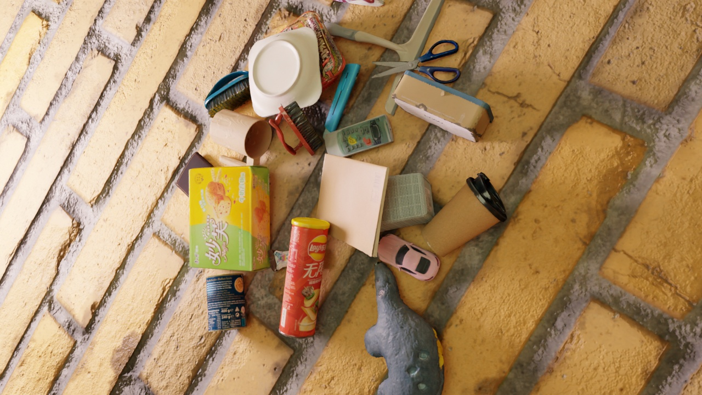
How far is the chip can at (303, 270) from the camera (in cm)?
93.6
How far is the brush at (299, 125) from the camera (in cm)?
97.3
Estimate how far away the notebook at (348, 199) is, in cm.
89.9
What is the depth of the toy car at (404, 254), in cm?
90.1
